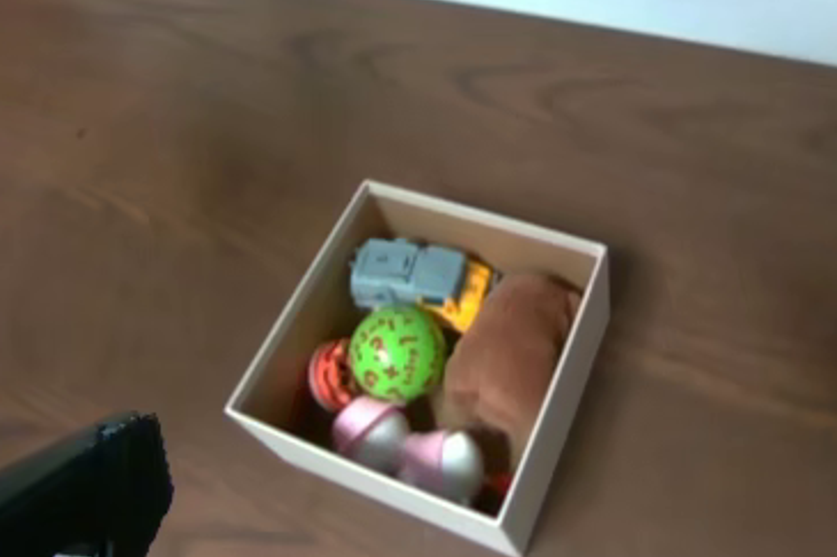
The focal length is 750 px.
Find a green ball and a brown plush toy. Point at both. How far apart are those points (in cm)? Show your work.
Green ball: at (395, 349), depth ≈ 49.3 cm
Brown plush toy: at (503, 361), depth ≈ 47.0 cm
Difference across the image ≈ 7.2 cm
Depth difference = 49.3 − 47.0 = 2.3 cm
Distance = √(difference across the image² + depth difference²) = √(7.2² + 2.3²) = 7.6 cm
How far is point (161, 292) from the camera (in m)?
0.637
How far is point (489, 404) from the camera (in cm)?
47.5
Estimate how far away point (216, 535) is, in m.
0.514
